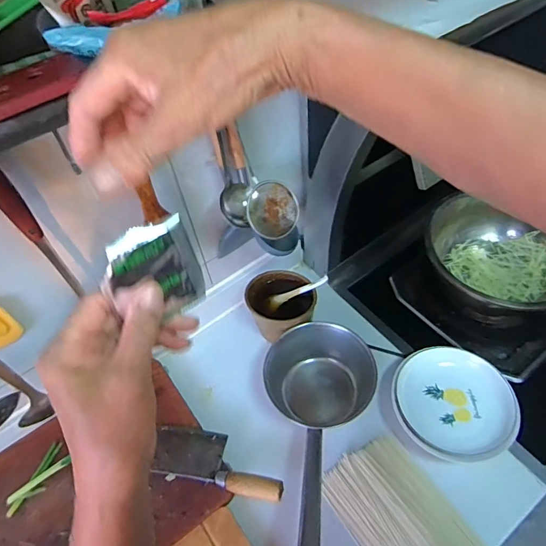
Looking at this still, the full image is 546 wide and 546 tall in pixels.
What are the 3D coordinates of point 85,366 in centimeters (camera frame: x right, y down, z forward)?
(-11.6, 5.8, 26.6)

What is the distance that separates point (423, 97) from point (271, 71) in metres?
0.08

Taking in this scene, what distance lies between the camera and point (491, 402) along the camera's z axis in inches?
26.98

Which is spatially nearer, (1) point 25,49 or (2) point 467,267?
(1) point 25,49

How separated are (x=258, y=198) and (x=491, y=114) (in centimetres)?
45.7

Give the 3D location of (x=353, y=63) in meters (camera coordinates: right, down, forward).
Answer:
(0.040, -0.104, 0.213)

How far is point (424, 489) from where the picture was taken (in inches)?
25.37

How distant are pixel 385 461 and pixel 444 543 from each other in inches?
5.03

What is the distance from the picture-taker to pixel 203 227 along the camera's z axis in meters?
0.72

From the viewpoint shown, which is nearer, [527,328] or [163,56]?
[163,56]

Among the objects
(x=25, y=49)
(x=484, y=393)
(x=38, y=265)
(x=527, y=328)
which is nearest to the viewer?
(x=25, y=49)

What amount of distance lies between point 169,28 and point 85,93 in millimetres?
65

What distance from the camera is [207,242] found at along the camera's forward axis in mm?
743

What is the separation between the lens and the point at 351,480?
65.5 centimetres

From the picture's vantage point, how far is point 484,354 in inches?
31.13

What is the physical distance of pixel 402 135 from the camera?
0.24 metres

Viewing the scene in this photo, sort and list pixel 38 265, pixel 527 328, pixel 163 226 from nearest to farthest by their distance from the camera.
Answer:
pixel 163 226 → pixel 38 265 → pixel 527 328

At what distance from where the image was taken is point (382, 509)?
0.63 m

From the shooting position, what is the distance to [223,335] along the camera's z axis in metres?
0.85

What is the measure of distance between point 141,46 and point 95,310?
16.0 cm

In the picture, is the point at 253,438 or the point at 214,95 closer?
the point at 214,95

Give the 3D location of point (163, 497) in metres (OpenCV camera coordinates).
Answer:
(-0.168, 0.345, 0.656)

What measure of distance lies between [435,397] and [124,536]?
1.884 feet
